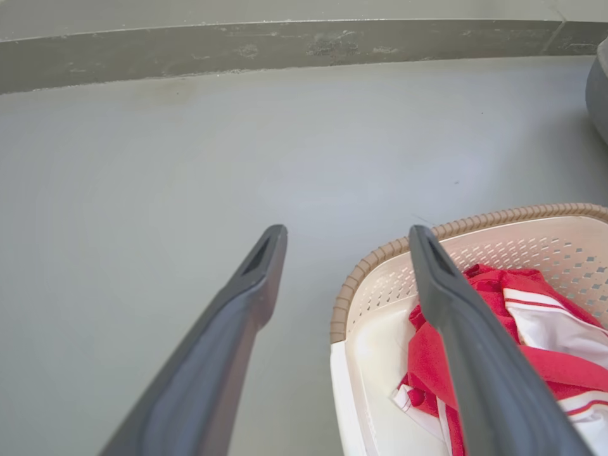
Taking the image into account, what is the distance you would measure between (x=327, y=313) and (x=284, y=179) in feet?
0.587

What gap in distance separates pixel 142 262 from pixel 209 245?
7.3 centimetres

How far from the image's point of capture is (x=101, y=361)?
31.6 cm

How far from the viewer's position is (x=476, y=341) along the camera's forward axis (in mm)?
63

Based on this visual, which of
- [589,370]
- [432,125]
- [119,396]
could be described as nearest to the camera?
[589,370]

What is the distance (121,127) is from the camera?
437 millimetres

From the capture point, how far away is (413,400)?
0.937ft

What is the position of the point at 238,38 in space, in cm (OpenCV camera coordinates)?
(-9.4, -27.2, 43.9)

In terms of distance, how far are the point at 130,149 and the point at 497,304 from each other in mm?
468

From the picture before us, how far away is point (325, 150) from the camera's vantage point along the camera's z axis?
1.402 ft

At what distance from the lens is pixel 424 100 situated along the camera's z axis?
474 millimetres

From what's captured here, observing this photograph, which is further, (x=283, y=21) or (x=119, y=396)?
(x=283, y=21)

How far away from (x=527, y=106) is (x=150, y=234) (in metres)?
0.604

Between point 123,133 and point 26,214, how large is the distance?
0.147m

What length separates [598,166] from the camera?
42.4 cm

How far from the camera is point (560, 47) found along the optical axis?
0.520 metres

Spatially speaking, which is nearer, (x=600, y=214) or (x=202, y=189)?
(x=600, y=214)

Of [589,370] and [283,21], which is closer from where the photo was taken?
[589,370]

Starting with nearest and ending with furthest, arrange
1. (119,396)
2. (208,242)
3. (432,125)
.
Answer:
(119,396), (208,242), (432,125)

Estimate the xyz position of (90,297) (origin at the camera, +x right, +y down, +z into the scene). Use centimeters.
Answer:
(-22.2, 7.3, 34.1)

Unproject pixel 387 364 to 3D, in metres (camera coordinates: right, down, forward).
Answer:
(0.086, 0.139, 0.311)

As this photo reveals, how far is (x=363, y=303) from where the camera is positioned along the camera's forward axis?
0.271 meters

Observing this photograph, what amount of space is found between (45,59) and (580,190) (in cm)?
77.6
